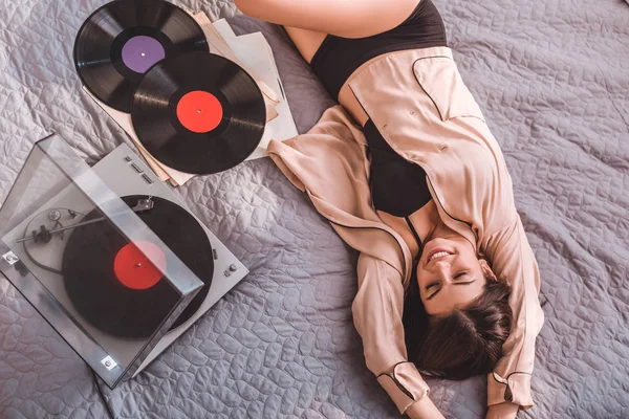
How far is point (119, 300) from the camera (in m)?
0.918
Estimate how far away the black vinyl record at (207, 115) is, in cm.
124.7
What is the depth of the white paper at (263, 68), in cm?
137.7
